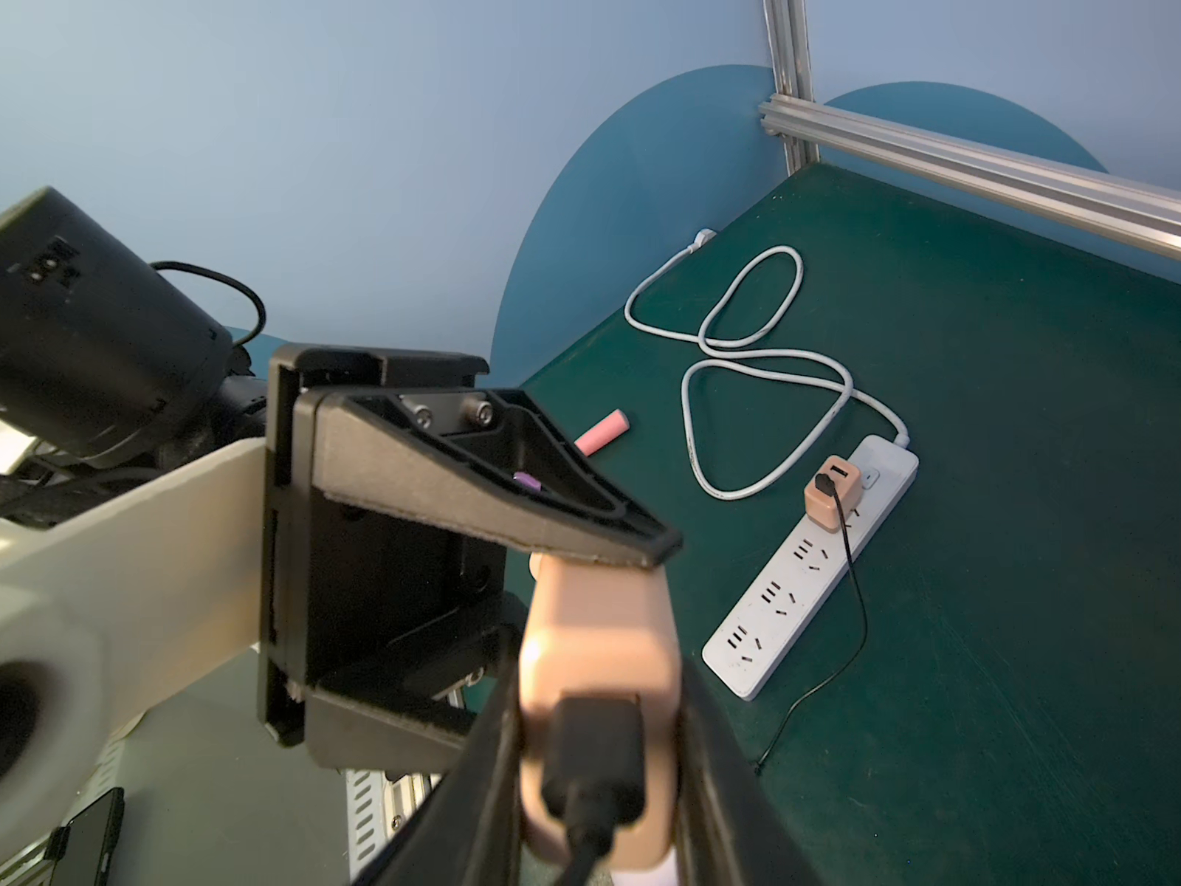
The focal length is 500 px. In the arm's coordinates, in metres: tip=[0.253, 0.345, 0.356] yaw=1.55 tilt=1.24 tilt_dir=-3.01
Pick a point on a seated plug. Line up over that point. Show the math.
Seated plug: at (593, 755)
Going straight down, the gripper lands at: (614, 704)
Offset right in the picture ≈ 0.006 m (as if seen from straight overhead; perspective puts the point's pixel left of the landing spot)
Offset up in the picture ≈ -0.013 m
Picture right, in the arm's axes = (cos(yaw), sin(yaw)) = (cos(1.55), sin(1.55)) = (0.021, 1.000)
Picture up, in the arm's axes = (-sin(yaw), cos(yaw)) = (-1.000, 0.021)
Move = offset right × picture right + offset up × picture up = 0.006 × (0.021, 1.000) + (-0.013) × (-1.000, 0.021) = (0.013, 0.006) m
New position = tip + move = (0.253, 0.345) + (0.013, 0.006) = (0.266, 0.351) m
Length of the move = √(0.013² + 0.006²) = 0.014 m
Lined up before moving (within 0.02 m)? 0.014 < 0.02, so yes
